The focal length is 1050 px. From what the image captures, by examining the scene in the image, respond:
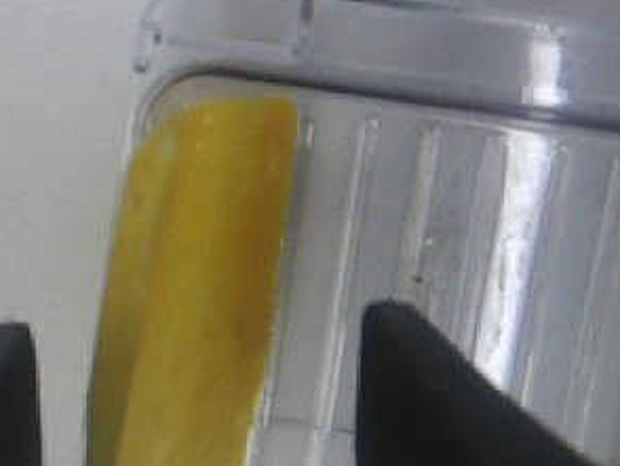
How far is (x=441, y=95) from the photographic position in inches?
7.21

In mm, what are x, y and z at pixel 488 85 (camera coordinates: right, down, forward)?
(30, -25, 184)

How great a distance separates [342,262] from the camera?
18.8 centimetres

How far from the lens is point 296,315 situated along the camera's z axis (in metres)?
0.189

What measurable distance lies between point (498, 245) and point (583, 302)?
0.018m

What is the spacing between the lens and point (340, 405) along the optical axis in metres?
0.194

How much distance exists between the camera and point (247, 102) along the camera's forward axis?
165 millimetres

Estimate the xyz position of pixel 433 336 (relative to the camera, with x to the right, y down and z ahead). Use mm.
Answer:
(12, 10, 113)

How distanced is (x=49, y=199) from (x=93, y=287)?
0.058ft

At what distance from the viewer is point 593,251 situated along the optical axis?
19.3 centimetres

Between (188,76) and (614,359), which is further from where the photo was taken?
(614,359)

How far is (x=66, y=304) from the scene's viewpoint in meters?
0.185

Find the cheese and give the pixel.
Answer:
(190, 220)

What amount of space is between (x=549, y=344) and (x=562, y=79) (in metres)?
0.047

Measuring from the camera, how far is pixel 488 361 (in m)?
0.195

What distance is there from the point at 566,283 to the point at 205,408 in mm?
67
